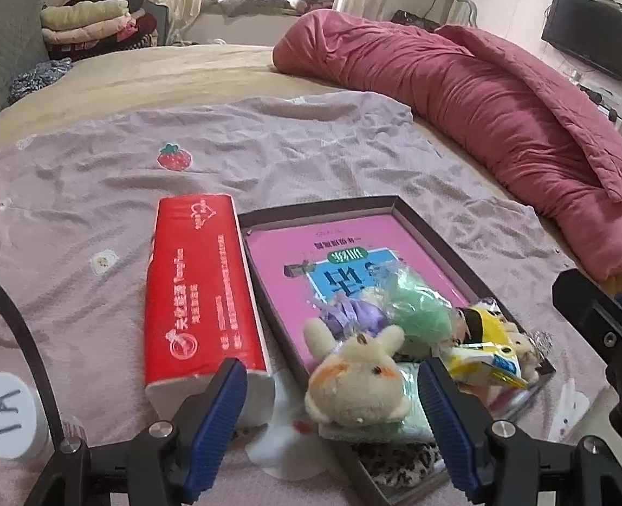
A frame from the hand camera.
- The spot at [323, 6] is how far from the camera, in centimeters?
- 238.8 centimeters
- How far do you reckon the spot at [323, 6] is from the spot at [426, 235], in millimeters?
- 2967 millimeters
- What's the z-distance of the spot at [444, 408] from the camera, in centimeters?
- 8.4 centimeters
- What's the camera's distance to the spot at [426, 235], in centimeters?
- 39.9 centimeters
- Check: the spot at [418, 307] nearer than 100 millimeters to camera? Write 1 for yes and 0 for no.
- 0
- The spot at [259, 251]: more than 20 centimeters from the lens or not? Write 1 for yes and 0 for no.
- 1
